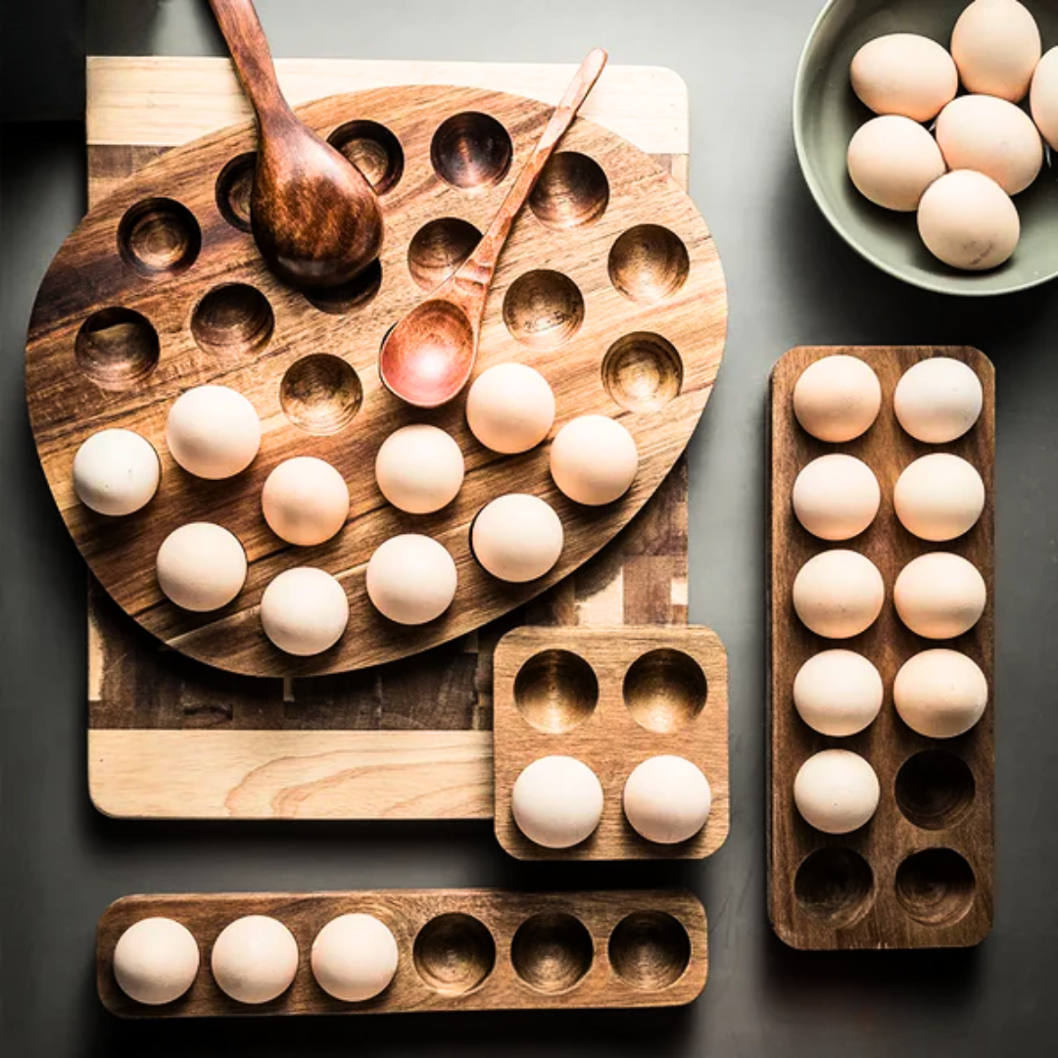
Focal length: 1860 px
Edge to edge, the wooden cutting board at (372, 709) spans 0.300 metres.
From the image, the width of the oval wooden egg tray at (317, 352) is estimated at 0.352 metres.
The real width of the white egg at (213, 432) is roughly 0.045 metres.
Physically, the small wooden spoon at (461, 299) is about 0.198 metres in length.
